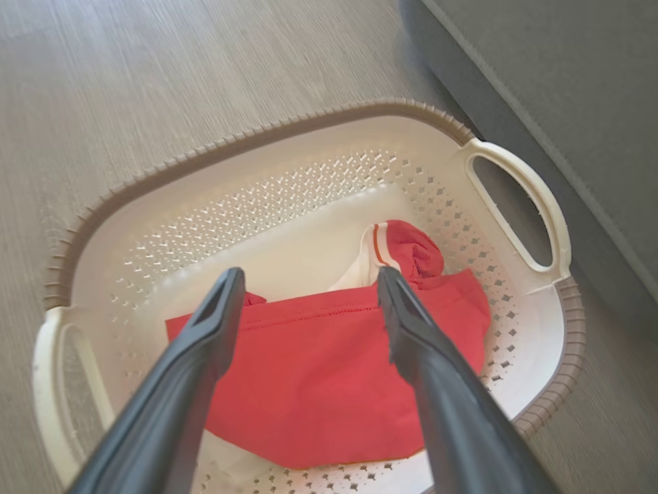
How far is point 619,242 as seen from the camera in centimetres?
29.4

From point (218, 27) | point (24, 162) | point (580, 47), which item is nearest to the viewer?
point (580, 47)

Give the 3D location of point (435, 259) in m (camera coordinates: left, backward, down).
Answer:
(-0.097, -0.308, 0.011)

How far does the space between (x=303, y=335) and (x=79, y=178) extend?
30.6cm

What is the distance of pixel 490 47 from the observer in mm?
312

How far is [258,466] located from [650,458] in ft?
1.45

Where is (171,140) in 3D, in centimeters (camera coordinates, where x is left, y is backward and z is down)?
(18.3, -37.6, -12.4)

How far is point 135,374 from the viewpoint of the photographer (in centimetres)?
21.2

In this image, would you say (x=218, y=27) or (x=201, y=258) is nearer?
(x=201, y=258)

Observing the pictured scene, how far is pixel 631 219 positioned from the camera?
0.28 meters

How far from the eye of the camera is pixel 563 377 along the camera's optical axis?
20.6 centimetres

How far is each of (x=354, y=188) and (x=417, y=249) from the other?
81mm

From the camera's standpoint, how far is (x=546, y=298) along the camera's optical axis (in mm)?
238

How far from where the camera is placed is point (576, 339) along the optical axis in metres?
0.22

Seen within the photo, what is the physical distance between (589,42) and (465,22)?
0.12 meters

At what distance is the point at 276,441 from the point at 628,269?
0.34 meters

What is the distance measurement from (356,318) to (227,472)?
13.8cm

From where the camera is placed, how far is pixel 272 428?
0.23 metres

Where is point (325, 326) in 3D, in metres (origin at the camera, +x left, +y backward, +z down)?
(0.003, -0.240, 0.056)

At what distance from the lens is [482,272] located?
0.946ft

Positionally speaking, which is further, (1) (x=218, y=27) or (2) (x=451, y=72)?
(1) (x=218, y=27)

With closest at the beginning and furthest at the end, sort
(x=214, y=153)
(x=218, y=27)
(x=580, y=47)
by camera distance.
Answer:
(x=214, y=153)
(x=580, y=47)
(x=218, y=27)

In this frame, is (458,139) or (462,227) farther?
(462,227)
